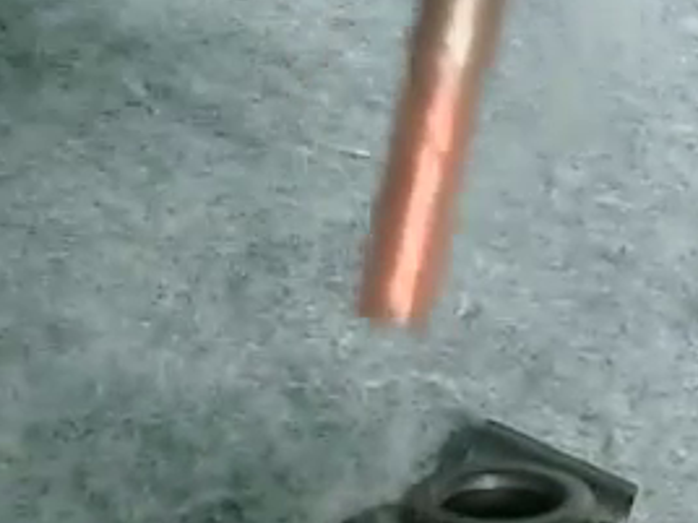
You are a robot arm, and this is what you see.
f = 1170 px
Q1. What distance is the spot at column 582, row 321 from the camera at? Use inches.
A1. 10.8in

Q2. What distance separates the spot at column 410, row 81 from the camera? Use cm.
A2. 13.3cm

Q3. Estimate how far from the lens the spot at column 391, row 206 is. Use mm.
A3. 132mm

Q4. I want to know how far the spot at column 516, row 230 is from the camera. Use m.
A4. 0.292m

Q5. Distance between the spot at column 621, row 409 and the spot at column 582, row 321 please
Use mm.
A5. 26mm

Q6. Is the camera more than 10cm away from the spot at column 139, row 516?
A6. yes

